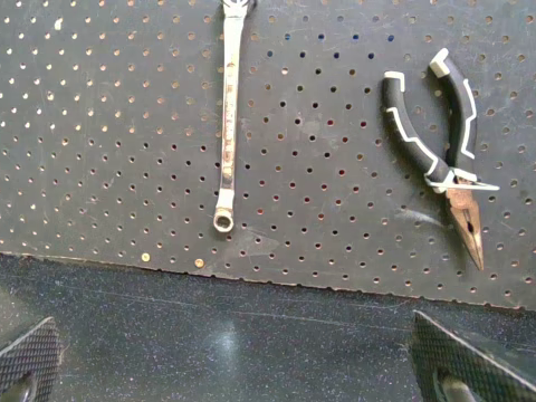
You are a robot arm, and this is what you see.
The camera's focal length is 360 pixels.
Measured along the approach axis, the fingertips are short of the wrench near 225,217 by 21 centimeters.
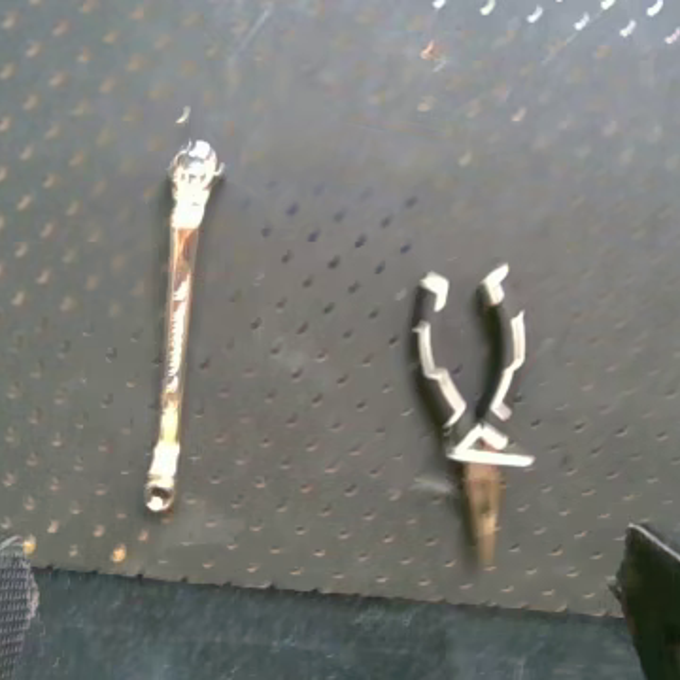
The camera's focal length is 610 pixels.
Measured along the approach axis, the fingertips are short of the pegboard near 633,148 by 25 centimeters.
